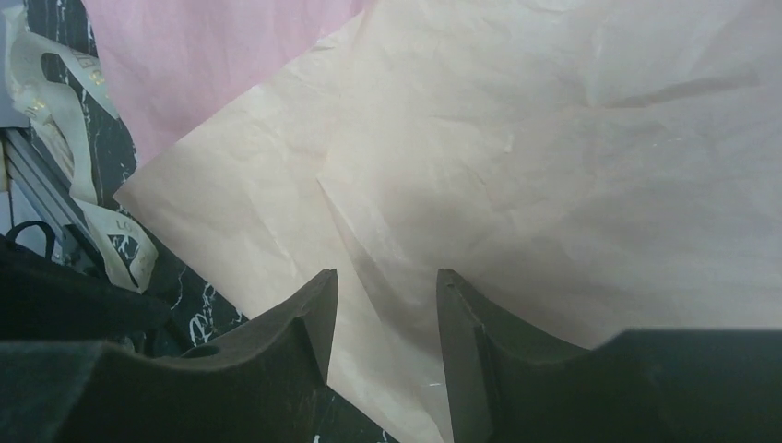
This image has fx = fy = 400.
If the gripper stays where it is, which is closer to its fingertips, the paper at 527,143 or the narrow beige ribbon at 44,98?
paper

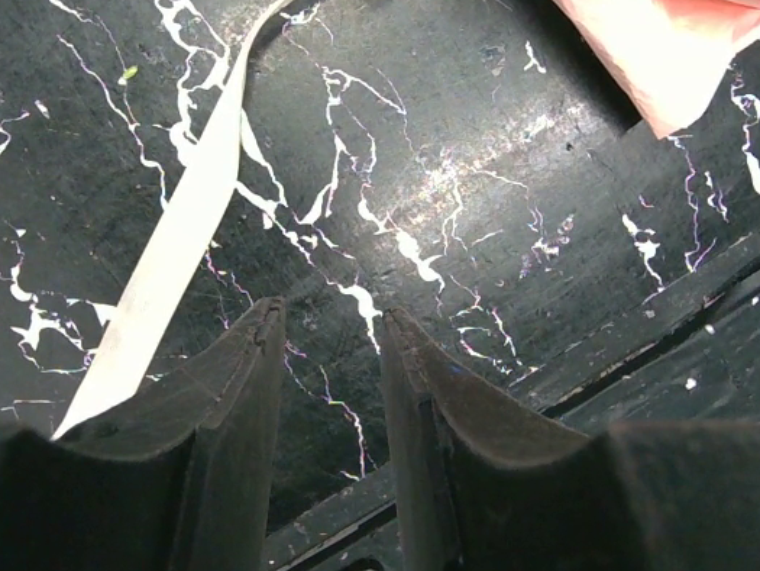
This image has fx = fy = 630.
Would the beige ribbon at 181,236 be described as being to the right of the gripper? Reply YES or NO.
NO

